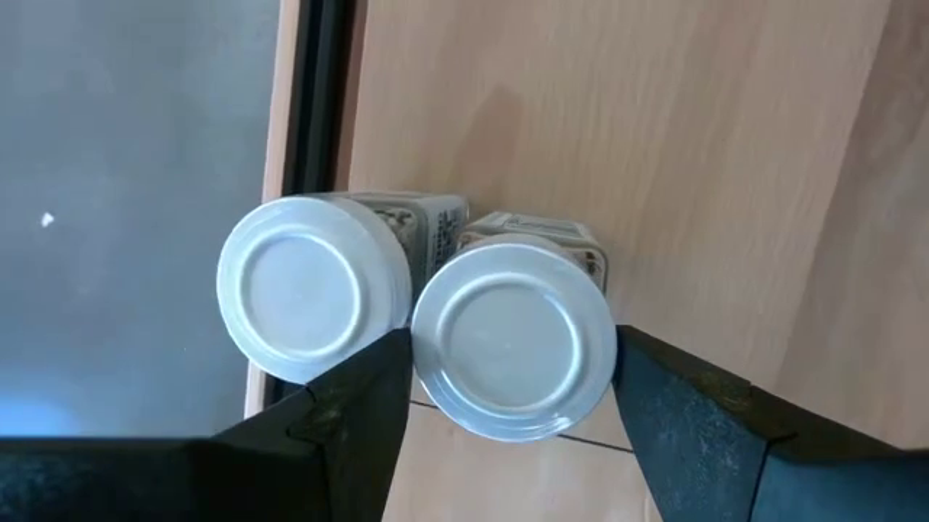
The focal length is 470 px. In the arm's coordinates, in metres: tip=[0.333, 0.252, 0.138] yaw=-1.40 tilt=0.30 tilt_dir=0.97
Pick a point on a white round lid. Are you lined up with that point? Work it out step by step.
White round lid: at (514, 328)
Going straight down, the gripper lands at: (511, 347)
Gap right in the image ≈ 0.001 m
Gap up in the image ≈ 0.006 m
Image right, in the arm's axes = (cos(yaw), sin(yaw)) = (cos(-1.40), sin(-1.40)) = (0.170, -0.985)
Image up, in the arm's axes = (-sin(yaw), cos(yaw)) = (0.985, 0.170)
Move = gap right * image right + gap up * image up = 0.001 * (0.170, -0.985) + 0.006 * (0.985, 0.170) = (0.006, 0.000) m
New position = tip + move = (0.333, 0.252) + (0.006, 0.000) = (0.339, 0.252) m
Length of the move = sqrt(0.006^2 + 0.000^2) = 0.006 m
Lined up (within 0.02 m)? 0.006 < 0.02, so yes
